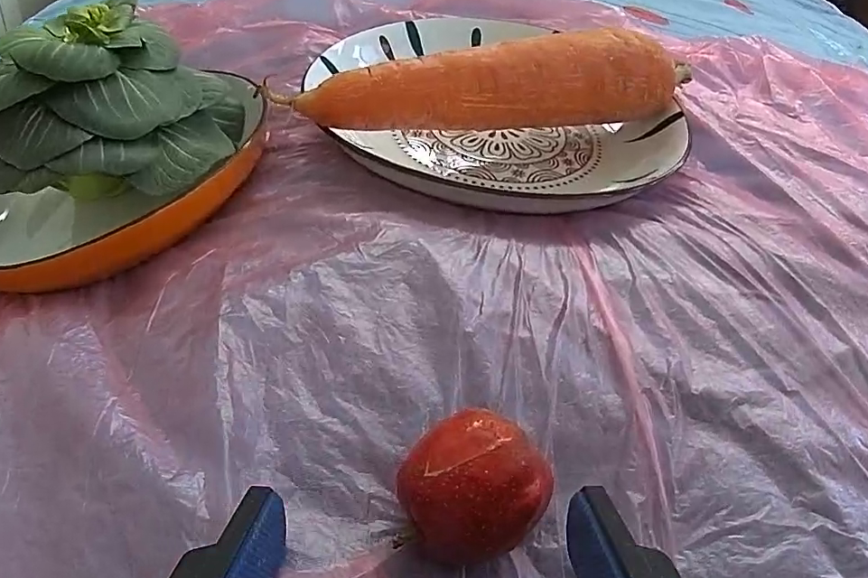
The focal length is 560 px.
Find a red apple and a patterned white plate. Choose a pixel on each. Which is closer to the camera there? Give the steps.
Red apple: pixel (475, 484), depth ≈ 11.6 cm
Patterned white plate: pixel (526, 170), depth ≈ 23.2 cm
Depths: 11.6 < 23.2
Closer: red apple
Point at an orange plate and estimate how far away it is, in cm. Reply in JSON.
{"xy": [129, 223], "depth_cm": 17.8}
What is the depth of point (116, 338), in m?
0.162
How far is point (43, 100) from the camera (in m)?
0.167
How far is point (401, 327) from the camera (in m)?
0.165
